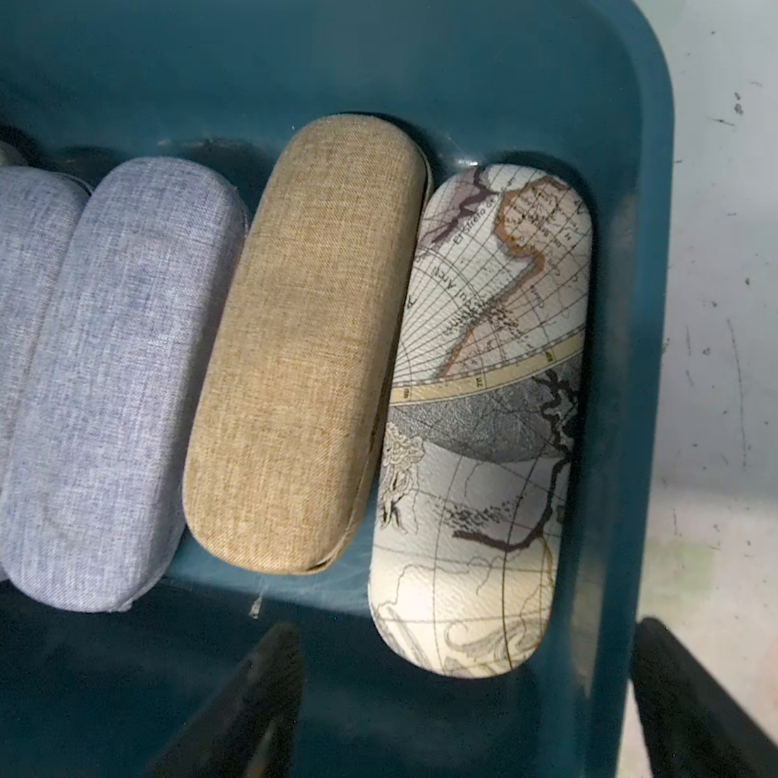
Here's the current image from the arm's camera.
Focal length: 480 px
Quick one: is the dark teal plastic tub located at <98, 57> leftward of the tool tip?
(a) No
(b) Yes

b

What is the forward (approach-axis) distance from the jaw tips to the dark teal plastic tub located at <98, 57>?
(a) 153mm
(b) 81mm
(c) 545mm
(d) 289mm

a

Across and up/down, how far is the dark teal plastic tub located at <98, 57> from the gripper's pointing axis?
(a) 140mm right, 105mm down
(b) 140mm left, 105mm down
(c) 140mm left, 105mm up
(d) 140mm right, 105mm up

c

